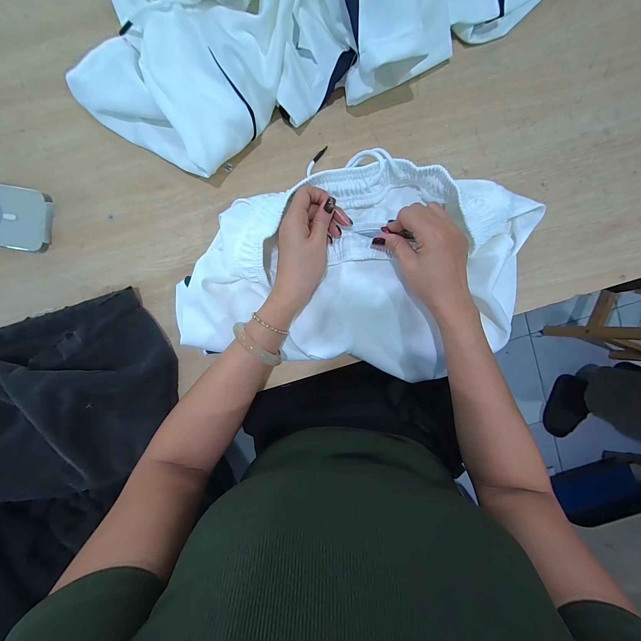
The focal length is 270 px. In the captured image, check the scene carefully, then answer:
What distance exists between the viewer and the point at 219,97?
12.00 inches

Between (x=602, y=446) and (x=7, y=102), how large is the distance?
2.028 meters

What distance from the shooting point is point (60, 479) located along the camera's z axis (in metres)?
0.331

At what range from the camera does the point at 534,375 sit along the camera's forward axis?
3.945 ft

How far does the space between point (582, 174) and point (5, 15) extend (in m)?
0.755

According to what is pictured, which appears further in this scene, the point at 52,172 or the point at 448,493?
the point at 52,172

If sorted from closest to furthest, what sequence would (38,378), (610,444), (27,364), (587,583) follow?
(587,583) → (38,378) → (27,364) → (610,444)

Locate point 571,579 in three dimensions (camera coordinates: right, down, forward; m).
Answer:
(0.191, 0.197, 0.208)

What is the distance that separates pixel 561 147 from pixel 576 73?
9.1 centimetres

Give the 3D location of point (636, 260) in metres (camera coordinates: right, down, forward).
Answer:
(0.440, -0.083, 0.380)

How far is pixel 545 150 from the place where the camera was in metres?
0.367

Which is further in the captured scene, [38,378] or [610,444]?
[610,444]

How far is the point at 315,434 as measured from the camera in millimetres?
308

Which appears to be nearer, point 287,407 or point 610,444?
point 287,407

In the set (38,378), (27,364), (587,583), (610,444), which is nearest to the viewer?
(587,583)

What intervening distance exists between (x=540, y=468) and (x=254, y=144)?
51.0 centimetres

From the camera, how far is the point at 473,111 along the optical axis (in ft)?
1.185

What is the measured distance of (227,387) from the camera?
293 millimetres

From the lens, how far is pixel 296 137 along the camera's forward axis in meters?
0.361

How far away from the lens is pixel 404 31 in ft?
0.894

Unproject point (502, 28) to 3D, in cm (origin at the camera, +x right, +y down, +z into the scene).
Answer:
(23.0, -37.0, 34.5)

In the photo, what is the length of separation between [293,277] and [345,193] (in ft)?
0.438

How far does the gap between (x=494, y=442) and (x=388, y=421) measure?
0.378ft
